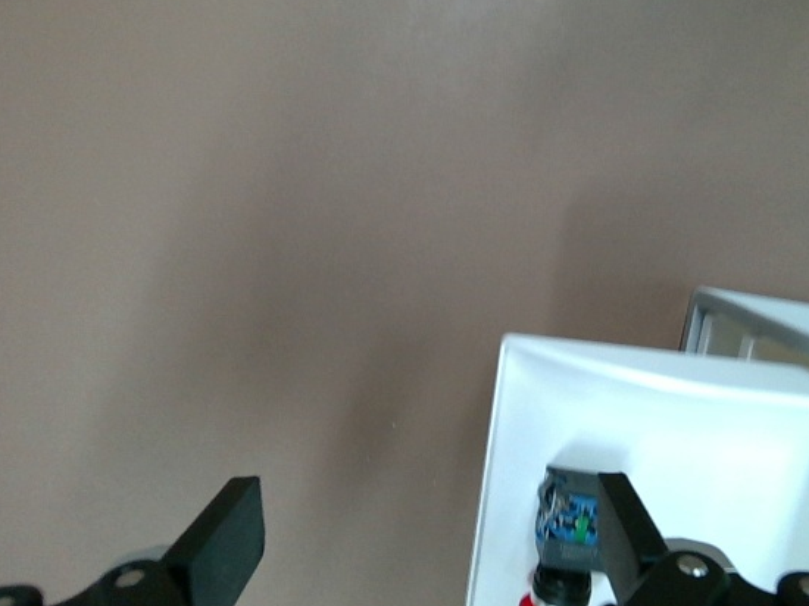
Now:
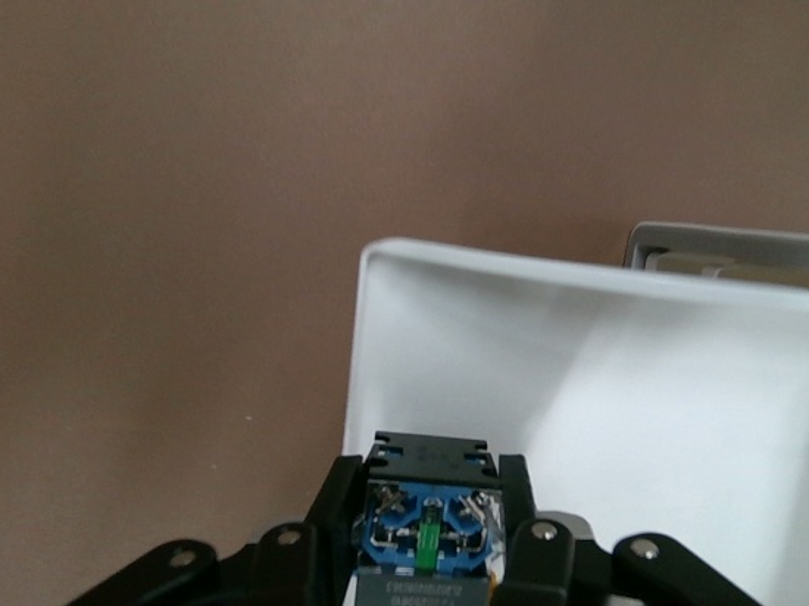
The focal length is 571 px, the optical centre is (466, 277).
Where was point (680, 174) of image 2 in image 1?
[735, 249]
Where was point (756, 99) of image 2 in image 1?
[803, 188]
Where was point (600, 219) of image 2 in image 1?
[667, 285]
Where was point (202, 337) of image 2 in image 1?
[364, 366]
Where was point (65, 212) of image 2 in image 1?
[276, 277]
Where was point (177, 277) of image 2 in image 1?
[348, 323]
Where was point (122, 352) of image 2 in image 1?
[309, 375]
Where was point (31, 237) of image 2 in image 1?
[254, 294]
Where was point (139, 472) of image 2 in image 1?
[316, 460]
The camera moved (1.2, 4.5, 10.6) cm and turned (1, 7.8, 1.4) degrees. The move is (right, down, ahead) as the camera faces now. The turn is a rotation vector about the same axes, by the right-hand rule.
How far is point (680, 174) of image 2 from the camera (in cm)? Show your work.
In image 1: (735, 249)
Lens distortion: small
Corrected for the turn = (735, 249) rotated by (-1, -7.8, -1.4) degrees = (644, 255)
Parallax in y = 255 - 174 = 81 px
Pixels from centre = 255 - 277 = -22 px
Depth = (focal length * move down - pixels from centre * move ahead) / parallax = (571 * 4.5 - (-22) * 10.6) / 81 = (2569.5 - (-233.2)) / 81 = 2802.7 / 81 = 34.6 cm
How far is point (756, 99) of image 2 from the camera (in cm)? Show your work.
In image 1: (803, 188)
Lens distortion: small
Corrected for the turn = (803, 188) rotated by (-1, -7.8, -1.4) degrees = (703, 197)
Parallax in y = 197 - 99 = 98 px
Pixels from centre = 197 - 277 = -80 px
Depth = (focal length * move down - pixels from centre * move ahead) / parallax = (571 * 4.5 - (-80) * 10.6) / 98 = (2569.5 - (-848)) / 98 = 3417.5 / 98 = 34.9 cm
